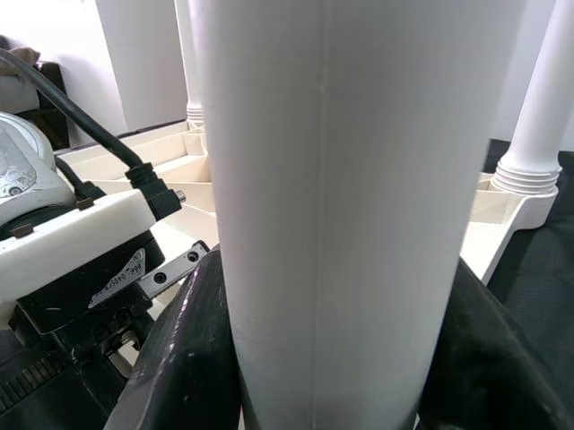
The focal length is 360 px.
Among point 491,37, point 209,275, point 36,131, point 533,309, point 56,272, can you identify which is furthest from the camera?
point 533,309

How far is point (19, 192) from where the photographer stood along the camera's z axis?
0.156 meters

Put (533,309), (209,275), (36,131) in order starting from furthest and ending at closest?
(533,309) → (36,131) → (209,275)

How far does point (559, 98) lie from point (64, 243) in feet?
1.170

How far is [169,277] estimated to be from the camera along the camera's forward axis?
0.160 meters

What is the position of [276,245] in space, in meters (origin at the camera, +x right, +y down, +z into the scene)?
(-0.001, 0.005, 0.053)

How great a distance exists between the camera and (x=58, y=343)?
13.6cm

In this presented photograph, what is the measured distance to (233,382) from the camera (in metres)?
0.061

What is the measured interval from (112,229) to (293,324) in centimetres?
9.0

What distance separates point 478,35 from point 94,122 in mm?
142

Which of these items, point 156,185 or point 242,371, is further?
point 156,185

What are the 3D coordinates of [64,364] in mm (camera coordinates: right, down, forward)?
(-98, 69, 160)

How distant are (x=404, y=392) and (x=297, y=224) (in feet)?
0.109

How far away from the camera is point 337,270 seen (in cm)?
5.2

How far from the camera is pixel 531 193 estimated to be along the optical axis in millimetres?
321

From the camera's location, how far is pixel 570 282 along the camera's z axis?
30.3 cm

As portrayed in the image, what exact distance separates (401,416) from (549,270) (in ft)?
1.088

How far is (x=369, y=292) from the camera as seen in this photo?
0.052m

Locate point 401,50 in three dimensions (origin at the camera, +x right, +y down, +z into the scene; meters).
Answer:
(0.014, -0.019, 0.044)

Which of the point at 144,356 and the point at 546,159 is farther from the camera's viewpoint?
the point at 546,159

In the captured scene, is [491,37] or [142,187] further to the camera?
[142,187]

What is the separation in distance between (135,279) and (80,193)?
8.1cm

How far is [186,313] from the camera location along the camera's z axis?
6.0 cm
